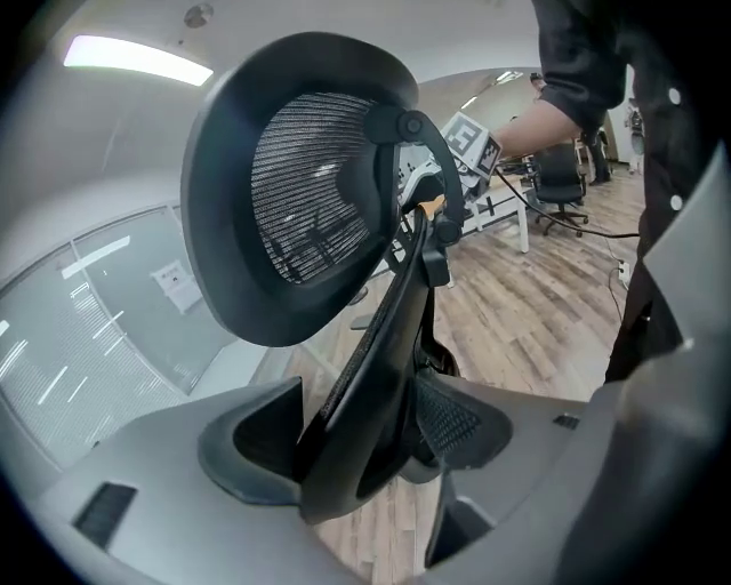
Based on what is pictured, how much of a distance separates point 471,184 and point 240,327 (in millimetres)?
351

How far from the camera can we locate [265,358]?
0.744m

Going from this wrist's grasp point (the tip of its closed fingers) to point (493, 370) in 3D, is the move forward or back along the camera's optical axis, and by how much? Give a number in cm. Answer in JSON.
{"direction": "forward", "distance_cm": 66.7}

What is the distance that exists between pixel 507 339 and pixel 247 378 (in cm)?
143.0

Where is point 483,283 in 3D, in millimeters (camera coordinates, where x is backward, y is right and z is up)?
(-1285, 1015, 83)

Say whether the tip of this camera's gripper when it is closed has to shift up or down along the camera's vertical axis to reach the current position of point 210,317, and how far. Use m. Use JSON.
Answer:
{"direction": "down", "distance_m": 0.174}

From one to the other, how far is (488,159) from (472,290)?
1.330m

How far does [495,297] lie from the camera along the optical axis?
3.687 feet

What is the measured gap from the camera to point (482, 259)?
59.17 inches

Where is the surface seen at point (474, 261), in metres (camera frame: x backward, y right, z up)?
(-1.562, 1.127, 0.334)

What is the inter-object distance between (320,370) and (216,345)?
103.2cm

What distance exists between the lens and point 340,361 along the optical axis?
1486 mm

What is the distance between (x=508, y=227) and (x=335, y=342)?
8.028 feet

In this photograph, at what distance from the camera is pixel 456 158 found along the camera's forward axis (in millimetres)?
212

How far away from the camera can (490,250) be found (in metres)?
1.537

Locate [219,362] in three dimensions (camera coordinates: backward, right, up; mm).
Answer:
(-1029, -1100, -528)

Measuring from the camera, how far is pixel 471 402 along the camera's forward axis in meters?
0.065

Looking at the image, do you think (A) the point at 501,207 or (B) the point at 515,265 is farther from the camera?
(A) the point at 501,207

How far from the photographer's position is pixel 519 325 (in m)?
0.872

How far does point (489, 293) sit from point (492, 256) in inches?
21.37

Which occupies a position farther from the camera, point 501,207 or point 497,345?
point 501,207

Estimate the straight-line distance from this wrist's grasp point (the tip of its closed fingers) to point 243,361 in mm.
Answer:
1045

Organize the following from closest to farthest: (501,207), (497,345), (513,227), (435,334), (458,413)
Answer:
(458,413) → (497,345) → (435,334) → (513,227) → (501,207)

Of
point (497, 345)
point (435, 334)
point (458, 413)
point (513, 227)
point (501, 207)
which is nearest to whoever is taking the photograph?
point (458, 413)

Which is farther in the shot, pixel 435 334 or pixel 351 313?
pixel 351 313

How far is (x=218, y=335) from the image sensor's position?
134.6 cm

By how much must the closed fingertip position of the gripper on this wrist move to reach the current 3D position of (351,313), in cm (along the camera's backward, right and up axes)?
(-190.8, -16.2, -18.5)
